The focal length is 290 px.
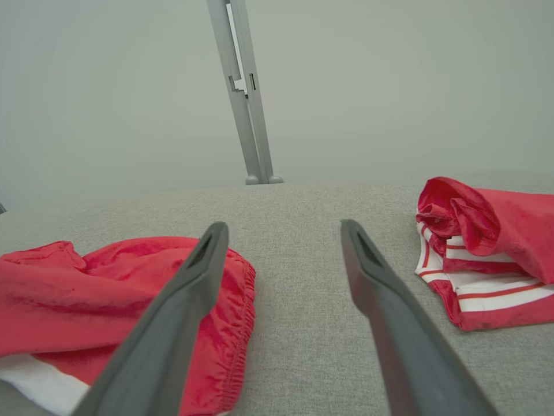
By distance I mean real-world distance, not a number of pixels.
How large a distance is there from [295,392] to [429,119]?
25.54 inches

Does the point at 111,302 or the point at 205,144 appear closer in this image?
the point at 111,302

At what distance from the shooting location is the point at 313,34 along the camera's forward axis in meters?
0.59

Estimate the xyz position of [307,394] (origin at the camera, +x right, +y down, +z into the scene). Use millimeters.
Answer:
(21, 131, 197)

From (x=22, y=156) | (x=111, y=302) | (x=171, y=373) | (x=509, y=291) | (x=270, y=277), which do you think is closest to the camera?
(x=171, y=373)

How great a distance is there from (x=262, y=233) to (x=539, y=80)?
67.8 cm

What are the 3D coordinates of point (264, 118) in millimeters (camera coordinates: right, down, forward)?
(-32, -222, 702)

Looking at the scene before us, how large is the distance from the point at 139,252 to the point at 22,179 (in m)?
0.97

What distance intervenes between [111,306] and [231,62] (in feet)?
1.99

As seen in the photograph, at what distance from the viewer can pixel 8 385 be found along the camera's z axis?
0.23 m

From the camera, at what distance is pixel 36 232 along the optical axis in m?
0.45

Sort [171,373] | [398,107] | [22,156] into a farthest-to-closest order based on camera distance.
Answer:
[22,156] → [398,107] → [171,373]

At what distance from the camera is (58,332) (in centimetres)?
19.8

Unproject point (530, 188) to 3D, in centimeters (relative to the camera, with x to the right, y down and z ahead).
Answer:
(34.3, -2.6, 37.6)

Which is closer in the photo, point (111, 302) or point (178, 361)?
point (178, 361)

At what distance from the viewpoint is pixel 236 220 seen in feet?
1.26

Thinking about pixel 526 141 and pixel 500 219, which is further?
pixel 526 141

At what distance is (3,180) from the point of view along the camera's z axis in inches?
37.15

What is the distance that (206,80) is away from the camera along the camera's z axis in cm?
67.9

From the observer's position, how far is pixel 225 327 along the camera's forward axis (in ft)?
0.64

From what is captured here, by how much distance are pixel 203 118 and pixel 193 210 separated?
39.3 cm

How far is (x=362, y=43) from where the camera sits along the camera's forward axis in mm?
582

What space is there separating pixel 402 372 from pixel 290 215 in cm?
31.8
